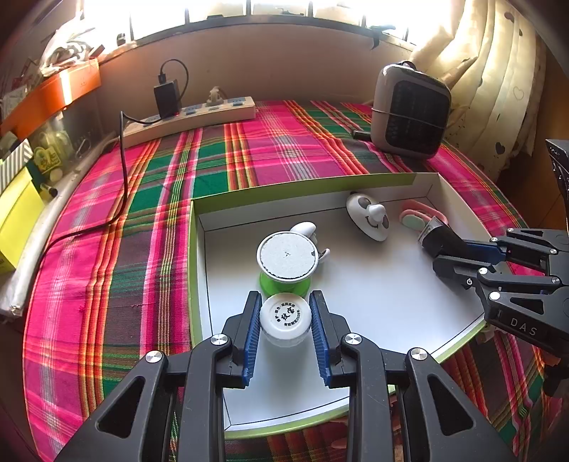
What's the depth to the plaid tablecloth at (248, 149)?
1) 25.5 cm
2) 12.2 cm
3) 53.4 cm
1
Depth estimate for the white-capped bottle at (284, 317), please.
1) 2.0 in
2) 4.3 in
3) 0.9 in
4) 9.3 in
2
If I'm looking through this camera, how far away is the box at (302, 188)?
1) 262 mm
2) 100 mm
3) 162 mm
3
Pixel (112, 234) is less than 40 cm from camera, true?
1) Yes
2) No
1
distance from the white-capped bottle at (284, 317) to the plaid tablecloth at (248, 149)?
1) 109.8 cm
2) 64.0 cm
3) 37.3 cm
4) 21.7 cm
4
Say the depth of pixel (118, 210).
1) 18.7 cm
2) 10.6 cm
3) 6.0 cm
1
